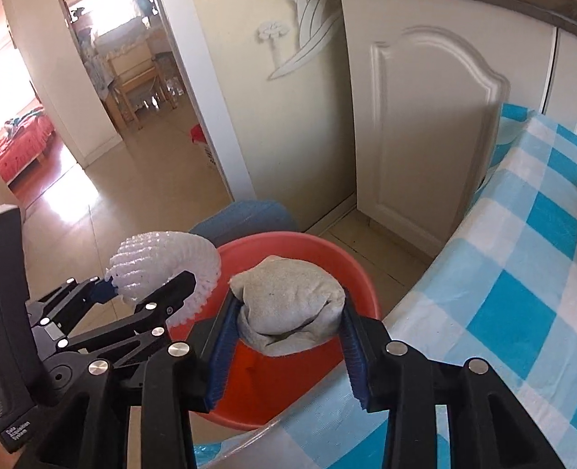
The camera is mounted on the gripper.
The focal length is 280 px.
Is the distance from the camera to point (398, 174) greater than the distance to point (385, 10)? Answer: Yes
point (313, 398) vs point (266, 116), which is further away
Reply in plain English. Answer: As for point (313, 398) and point (266, 116), the farther away is point (266, 116).
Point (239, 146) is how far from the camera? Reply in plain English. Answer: The camera is separated from point (239, 146) by 531mm.
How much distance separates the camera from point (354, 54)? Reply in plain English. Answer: From the lens, point (354, 54) is about 476mm away.
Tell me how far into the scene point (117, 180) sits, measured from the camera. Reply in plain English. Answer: Point (117, 180) appears at a camera distance of 1530mm.
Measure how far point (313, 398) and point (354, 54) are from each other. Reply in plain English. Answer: The direct distance between point (313, 398) and point (354, 54) works out to 583mm.
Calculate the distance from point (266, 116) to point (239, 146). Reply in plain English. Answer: Point (266, 116) and point (239, 146) are 102mm apart.
